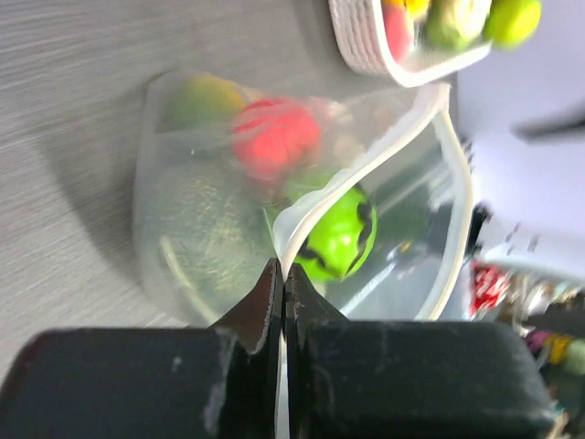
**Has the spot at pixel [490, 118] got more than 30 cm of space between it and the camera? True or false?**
true

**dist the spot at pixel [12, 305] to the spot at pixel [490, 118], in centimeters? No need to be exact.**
84

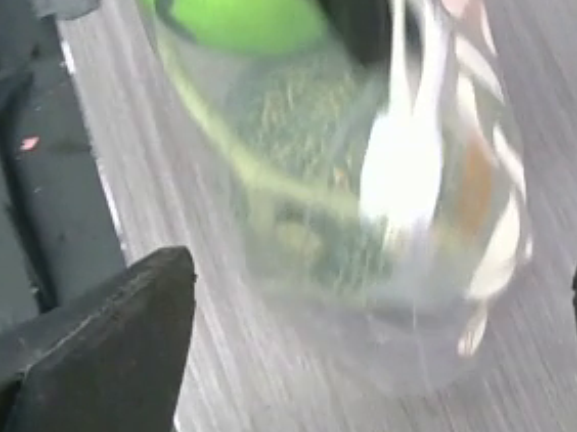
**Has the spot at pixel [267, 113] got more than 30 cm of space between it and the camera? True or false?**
false

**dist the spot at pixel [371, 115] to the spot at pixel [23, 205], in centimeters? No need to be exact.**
29

